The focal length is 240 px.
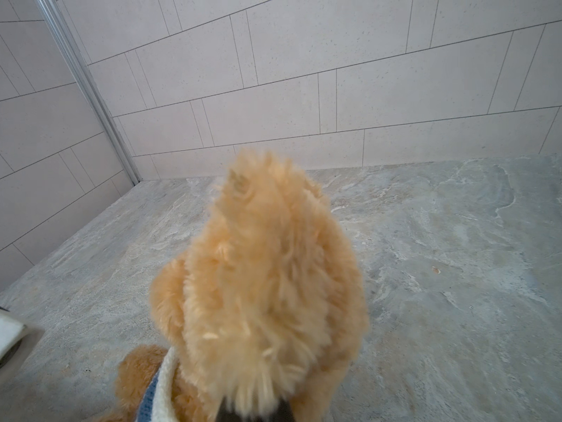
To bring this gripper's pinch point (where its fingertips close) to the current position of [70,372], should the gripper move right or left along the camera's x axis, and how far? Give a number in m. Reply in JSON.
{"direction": "left", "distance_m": 0.262}

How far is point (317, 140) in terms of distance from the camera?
0.618 meters

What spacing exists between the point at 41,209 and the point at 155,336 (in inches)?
21.15

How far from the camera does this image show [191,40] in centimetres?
55.7

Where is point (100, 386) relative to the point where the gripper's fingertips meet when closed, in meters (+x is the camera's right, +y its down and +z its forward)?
(-0.204, 0.142, 0.158)

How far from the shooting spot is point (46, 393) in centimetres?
24.5

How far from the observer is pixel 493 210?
41.5 cm

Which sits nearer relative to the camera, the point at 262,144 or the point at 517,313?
the point at 517,313

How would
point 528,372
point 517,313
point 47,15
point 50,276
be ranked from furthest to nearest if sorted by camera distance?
point 47,15, point 50,276, point 517,313, point 528,372

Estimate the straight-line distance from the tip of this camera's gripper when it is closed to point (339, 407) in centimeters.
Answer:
18.7

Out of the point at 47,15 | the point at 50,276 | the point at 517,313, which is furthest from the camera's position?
the point at 47,15

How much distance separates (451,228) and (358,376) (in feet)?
0.871

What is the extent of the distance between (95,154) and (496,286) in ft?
3.065

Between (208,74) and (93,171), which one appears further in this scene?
(93,171)

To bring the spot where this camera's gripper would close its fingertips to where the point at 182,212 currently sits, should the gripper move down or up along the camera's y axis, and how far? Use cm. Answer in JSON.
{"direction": "up", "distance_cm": 5.2}

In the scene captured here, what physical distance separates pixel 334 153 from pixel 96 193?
0.709 m

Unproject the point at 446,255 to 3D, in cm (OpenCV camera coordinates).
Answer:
(22.1, 5.8, 35.3)

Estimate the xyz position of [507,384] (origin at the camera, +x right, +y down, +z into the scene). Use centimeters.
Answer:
(19.6, 14.3, 22.9)

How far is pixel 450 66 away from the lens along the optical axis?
503 millimetres

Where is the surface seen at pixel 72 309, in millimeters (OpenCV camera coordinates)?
(-354, 156, 348)

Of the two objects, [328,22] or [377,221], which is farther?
[328,22]

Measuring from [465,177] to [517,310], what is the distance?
277 millimetres

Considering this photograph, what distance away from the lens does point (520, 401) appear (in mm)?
219

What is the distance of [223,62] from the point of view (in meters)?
0.568

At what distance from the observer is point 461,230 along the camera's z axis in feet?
1.271

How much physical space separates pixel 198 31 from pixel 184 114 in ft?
0.620

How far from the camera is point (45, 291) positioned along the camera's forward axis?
0.393 m
